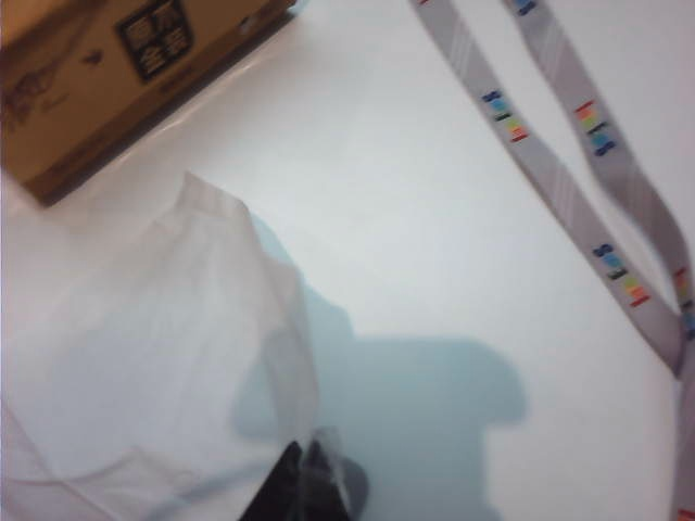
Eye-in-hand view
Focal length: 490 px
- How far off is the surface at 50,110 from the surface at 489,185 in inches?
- 6.3 inches.
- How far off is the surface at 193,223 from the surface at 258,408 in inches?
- 2.9 inches.
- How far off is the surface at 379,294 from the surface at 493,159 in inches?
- 3.0 inches.
